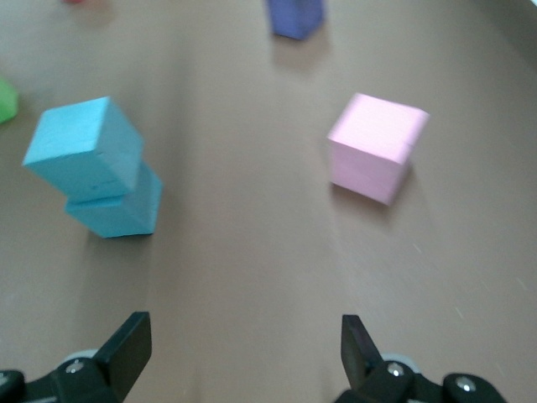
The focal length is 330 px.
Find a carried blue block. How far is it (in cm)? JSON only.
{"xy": [295, 18], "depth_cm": 43.0}
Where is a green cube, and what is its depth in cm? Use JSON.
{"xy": [6, 113], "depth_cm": 49.0}
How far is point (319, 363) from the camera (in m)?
0.24
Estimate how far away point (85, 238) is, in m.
0.35
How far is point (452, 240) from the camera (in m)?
0.27
